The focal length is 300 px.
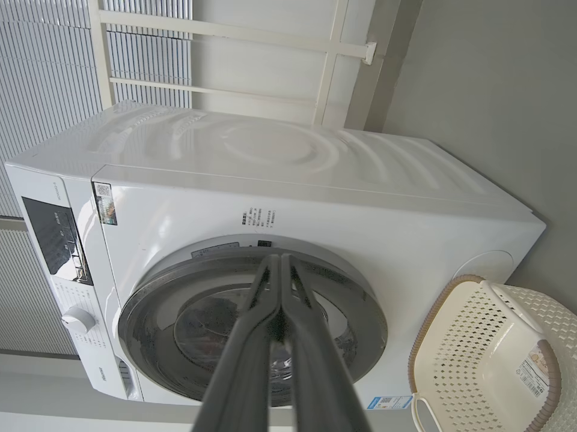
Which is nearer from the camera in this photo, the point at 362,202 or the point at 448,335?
the point at 362,202

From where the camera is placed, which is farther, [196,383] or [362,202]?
[196,383]

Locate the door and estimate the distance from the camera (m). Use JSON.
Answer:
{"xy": [151, 299], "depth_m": 0.431}

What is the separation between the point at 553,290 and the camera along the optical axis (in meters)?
0.465

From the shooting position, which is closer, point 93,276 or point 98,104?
point 93,276

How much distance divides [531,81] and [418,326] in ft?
1.621

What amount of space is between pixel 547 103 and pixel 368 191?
35.2 cm

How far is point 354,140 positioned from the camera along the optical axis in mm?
687

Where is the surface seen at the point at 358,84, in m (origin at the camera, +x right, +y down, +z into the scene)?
(0.268, -0.510, 1.139)

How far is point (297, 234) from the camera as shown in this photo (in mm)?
445

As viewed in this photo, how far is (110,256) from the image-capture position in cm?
43.9

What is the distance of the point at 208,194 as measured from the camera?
0.400 meters

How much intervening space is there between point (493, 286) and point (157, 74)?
1.251m

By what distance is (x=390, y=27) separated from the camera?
942mm

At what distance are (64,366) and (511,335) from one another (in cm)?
238.2

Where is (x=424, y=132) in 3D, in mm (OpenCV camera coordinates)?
(386, -239, 851)

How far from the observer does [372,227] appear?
447 mm

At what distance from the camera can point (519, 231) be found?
470 mm
